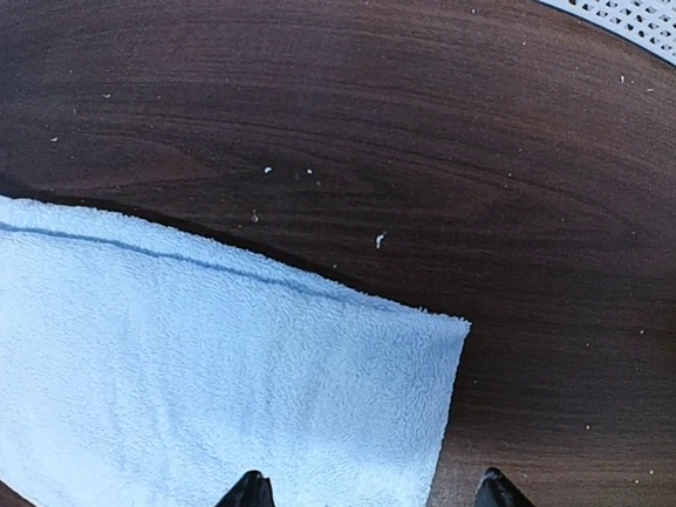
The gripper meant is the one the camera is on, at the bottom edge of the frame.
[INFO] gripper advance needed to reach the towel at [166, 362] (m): 0.076
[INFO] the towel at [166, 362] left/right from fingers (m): left by 0.096
